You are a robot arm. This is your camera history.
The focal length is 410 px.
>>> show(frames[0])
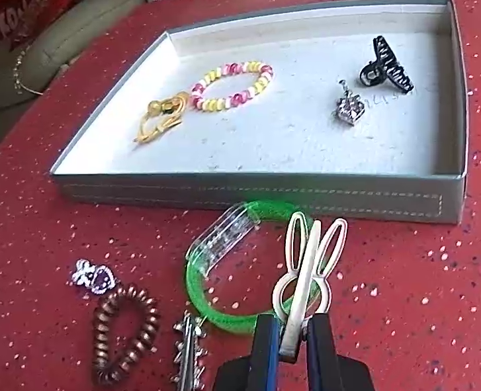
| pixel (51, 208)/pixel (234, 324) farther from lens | pixel (51, 208) |
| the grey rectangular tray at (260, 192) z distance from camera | 22.1 cm |
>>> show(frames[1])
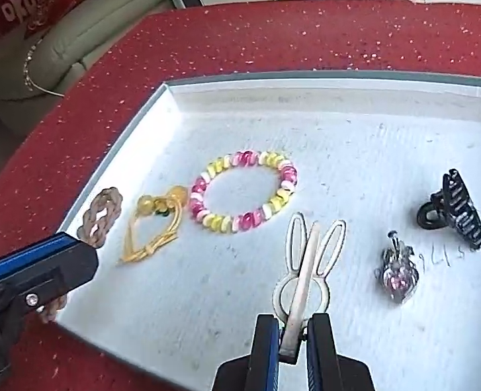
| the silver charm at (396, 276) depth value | 18.3 cm |
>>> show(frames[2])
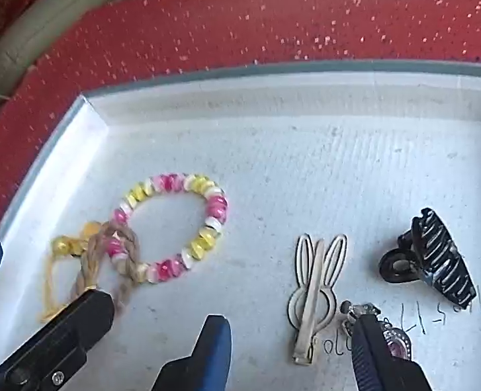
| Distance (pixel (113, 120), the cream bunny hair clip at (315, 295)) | 19.8 cm |
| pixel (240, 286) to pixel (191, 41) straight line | 23.4 cm |
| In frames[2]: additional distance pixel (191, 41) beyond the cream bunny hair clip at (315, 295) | 17.3 cm |
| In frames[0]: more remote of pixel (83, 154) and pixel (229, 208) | pixel (83, 154) |
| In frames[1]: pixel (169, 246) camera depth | 25.7 cm |
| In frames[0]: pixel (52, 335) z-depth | 24.0 cm |
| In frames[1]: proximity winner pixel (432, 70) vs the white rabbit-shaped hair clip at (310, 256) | the white rabbit-shaped hair clip at (310, 256) |
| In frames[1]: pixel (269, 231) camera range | 23.4 cm |
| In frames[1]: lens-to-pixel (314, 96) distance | 27.8 cm |
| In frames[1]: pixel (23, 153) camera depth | 46.5 cm |
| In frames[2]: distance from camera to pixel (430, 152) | 17.4 cm |
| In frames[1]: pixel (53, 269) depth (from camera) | 15.6 cm |
